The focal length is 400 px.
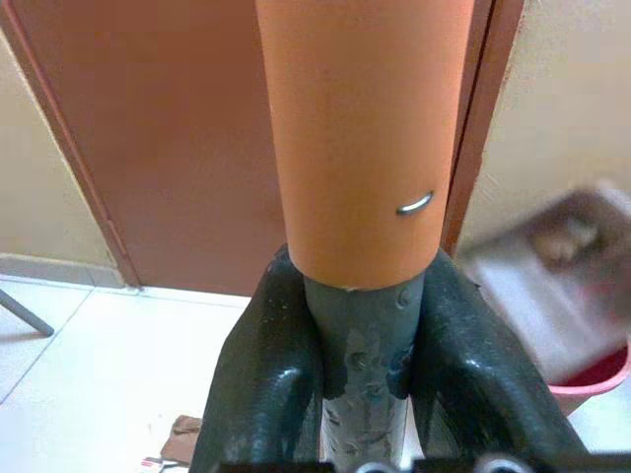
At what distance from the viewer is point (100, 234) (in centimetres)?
95.1

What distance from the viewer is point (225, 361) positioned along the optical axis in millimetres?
63

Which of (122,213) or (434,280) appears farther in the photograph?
(122,213)

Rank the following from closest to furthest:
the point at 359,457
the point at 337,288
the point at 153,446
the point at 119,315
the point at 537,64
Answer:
the point at 337,288 < the point at 359,457 < the point at 537,64 < the point at 153,446 < the point at 119,315

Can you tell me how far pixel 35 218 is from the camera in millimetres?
949

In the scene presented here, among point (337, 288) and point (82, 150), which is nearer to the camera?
point (337, 288)

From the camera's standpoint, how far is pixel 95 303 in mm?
1018

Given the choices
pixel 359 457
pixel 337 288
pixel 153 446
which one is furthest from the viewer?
pixel 153 446

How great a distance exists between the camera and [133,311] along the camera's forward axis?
1.001 m

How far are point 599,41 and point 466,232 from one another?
0.384m

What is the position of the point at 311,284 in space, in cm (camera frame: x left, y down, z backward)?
(0.1, 0.8, -6.4)

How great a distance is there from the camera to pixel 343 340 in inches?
2.60

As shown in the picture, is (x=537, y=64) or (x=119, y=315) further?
(x=119, y=315)

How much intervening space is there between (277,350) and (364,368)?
0.056ft

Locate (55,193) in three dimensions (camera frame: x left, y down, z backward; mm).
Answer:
(592, -98, -892)

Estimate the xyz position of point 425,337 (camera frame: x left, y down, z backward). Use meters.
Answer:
(-0.017, 0.017, -0.066)

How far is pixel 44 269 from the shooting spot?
1050mm

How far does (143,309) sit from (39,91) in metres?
0.533

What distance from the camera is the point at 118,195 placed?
865 millimetres

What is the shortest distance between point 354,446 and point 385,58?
0.080 m

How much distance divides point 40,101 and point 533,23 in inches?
33.29

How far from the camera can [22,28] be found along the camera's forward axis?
2.150ft

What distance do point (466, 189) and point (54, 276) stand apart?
1050 millimetres
